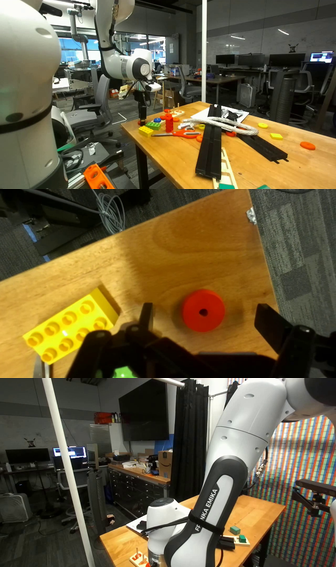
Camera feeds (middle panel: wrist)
What's the grasp width for the orange disc at 204,301? Reply in plain English.
From the image, the width of the orange disc at 204,301 is estimated at 3.5 cm.
